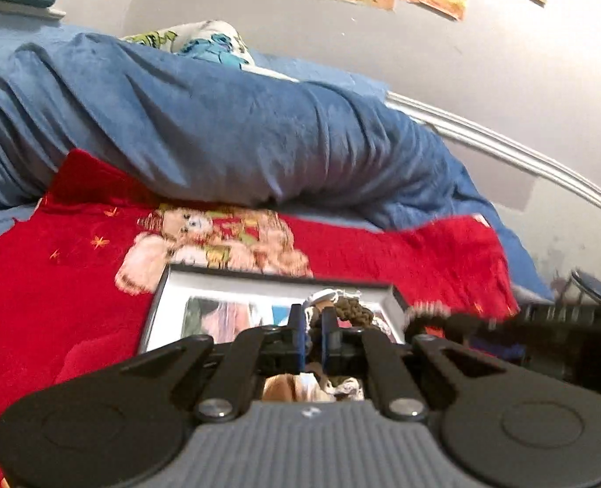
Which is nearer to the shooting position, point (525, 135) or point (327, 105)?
point (327, 105)

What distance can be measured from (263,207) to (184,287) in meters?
0.348

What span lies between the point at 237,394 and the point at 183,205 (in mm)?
617

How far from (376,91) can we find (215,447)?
3.918 feet

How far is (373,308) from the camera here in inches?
18.06

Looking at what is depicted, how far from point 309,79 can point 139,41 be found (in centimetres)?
65.0

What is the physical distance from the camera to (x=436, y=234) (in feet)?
2.283

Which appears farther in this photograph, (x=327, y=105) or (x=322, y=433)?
(x=327, y=105)

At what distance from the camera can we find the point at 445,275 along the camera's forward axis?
0.621 m

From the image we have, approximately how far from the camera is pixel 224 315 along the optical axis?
0.384 metres

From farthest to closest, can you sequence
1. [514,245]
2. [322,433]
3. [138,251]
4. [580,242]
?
[580,242] > [514,245] > [138,251] > [322,433]

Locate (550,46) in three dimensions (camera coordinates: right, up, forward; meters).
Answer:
(1.046, 0.825, 0.877)

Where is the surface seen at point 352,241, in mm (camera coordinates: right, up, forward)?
(107, 4, 665)

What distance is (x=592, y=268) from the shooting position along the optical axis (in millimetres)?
1219

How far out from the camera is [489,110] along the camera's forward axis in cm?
104.4

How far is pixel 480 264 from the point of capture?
620 millimetres

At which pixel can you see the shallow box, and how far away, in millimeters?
[164, 305], 356 millimeters

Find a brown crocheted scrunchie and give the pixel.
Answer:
(350, 305)

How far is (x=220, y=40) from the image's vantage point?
2.589ft
